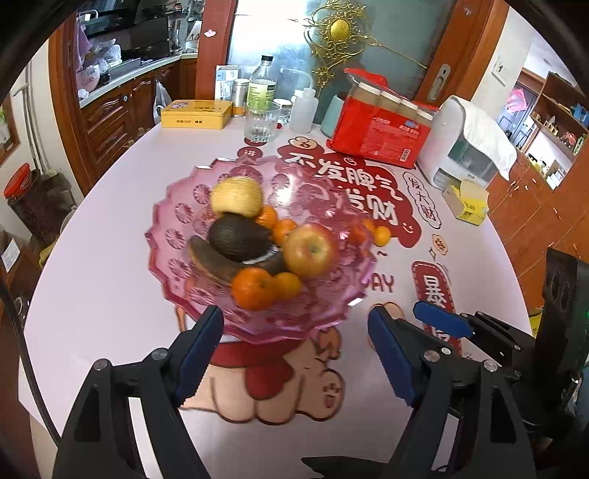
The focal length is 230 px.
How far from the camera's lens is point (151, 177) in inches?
14.24

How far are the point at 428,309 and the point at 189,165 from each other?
458mm

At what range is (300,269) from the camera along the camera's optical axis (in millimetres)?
253

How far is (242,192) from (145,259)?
6.61 inches

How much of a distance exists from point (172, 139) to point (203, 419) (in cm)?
56.1

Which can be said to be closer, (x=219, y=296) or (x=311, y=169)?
(x=219, y=296)

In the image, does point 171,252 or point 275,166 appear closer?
point 171,252

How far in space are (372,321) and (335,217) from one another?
237 millimetres

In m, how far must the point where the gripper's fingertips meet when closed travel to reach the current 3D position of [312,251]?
0.13

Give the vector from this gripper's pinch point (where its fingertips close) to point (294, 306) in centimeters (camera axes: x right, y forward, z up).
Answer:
(0.1, 11.7, -2.8)

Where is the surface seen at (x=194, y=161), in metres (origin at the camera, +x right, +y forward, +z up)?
(-0.202, 0.410, 0.181)

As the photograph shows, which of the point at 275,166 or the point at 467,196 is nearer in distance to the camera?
the point at 275,166

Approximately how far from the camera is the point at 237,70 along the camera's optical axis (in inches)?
19.85

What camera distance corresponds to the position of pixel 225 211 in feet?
0.90

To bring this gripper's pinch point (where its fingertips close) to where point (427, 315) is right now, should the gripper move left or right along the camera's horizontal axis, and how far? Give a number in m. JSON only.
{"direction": "right", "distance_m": 0.119}

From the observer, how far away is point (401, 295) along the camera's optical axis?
332mm

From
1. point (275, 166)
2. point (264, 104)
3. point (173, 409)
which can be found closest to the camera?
point (173, 409)

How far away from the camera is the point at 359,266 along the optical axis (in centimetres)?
26.5

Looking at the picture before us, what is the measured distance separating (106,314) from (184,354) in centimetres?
24.6

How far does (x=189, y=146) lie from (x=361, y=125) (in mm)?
410

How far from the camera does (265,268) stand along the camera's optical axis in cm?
26.7

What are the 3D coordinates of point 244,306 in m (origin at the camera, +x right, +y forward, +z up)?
(-0.049, 0.220, -0.057)

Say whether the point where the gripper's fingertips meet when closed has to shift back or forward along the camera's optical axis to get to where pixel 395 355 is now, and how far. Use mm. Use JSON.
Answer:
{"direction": "back", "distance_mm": 51}

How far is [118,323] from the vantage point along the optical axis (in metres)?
0.21

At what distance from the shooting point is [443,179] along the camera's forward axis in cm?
55.9

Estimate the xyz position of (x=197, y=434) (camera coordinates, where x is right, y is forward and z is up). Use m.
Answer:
(-0.103, 0.168, -0.198)

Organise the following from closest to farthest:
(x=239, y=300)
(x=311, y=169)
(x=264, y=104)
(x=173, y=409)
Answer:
(x=173, y=409), (x=239, y=300), (x=311, y=169), (x=264, y=104)
